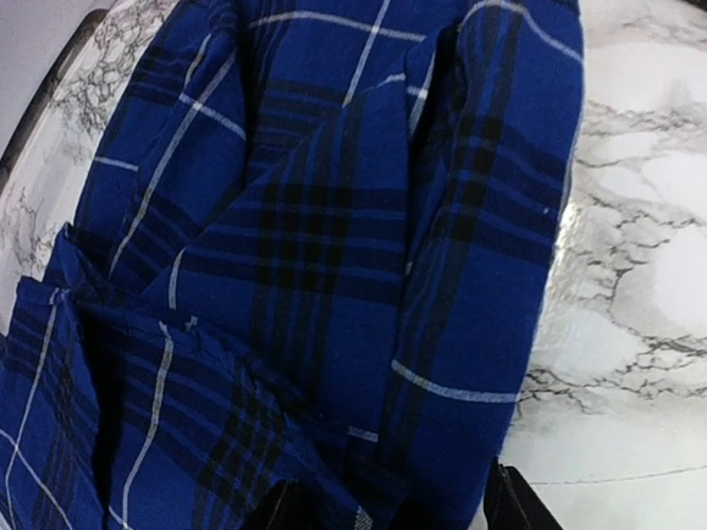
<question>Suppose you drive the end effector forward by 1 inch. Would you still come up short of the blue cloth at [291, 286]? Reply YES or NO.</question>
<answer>YES</answer>
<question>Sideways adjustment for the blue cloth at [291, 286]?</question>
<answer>1.3 inches to the left</answer>
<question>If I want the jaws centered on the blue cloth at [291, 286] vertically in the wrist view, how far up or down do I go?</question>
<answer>0.9 inches up</answer>
